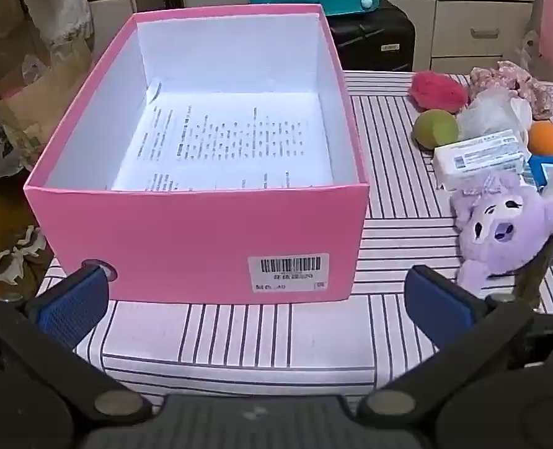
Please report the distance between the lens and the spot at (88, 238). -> Approx. 278 millimeters
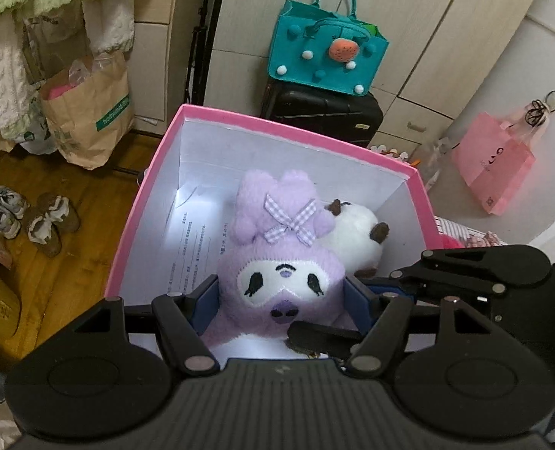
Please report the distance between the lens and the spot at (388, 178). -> Approx. 234 millimeters
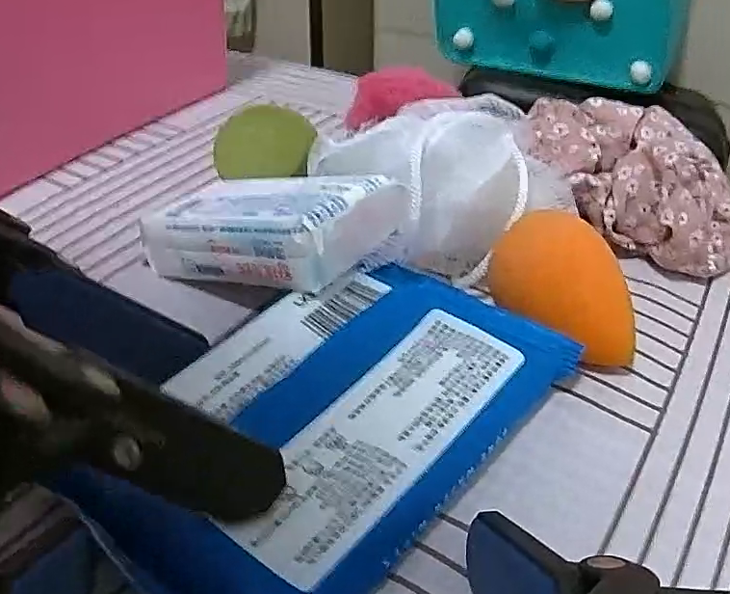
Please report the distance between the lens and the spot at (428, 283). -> Approx. 210 millimeters
